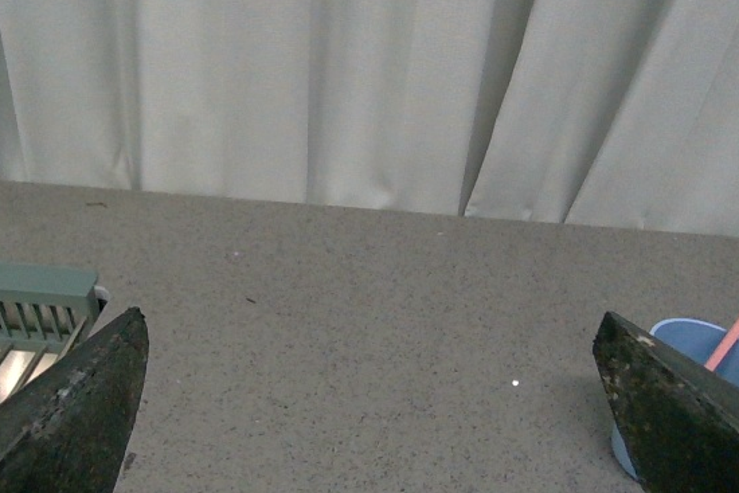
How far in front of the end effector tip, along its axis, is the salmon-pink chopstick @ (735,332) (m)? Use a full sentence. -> Measured along the approach axis, the fingertips are short of the salmon-pink chopstick @ (735,332) by 0.188 m.
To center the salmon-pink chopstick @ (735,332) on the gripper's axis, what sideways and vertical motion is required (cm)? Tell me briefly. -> Shift 26.4 cm to the right and 16.5 cm down.
